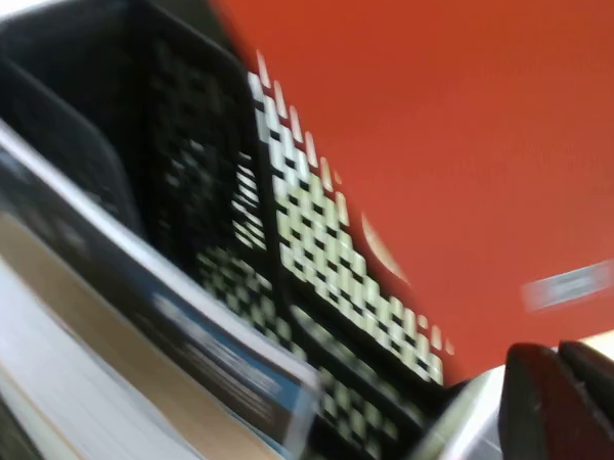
Tell me the distance between the camera and the point at <13, 199>. A rough figure will do.
24 centimeters
Is the gap between the camera and the point at <27, 119> smaller than 10 centimeters?
Nope
How far into the scene is the point at <18, 239>, counting from the camera? A rough figure will do.
25 centimeters
How far off is the point at <570, 411> from whoever took this picture? A rough figure will do.
9 centimeters
